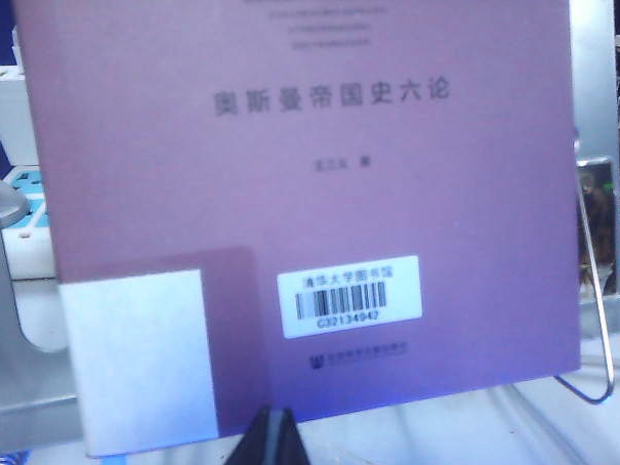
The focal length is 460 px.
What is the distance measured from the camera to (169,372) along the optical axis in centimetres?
12.1

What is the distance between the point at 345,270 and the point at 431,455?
0.490 ft

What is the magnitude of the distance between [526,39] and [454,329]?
0.268ft

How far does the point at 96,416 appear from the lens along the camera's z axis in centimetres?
12.0

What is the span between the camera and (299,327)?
0.123 metres

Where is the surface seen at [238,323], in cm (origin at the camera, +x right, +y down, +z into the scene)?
(-1.9, 2.4, 12.2)

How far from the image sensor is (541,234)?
0.426ft

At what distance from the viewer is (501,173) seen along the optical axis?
0.127 m

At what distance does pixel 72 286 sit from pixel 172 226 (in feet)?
0.093

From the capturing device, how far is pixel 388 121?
0.123 m

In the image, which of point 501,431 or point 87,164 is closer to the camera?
point 87,164

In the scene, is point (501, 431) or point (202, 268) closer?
point (202, 268)

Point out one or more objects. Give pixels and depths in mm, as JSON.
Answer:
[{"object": "book", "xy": [293, 187], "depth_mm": 121}]

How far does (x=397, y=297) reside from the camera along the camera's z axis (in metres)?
0.126

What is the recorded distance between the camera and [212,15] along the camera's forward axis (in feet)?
0.381

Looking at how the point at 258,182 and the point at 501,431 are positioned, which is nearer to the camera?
the point at 258,182

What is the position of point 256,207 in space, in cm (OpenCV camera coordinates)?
(-1.4, -0.7, 12.1)

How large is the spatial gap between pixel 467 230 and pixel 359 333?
0.041 meters
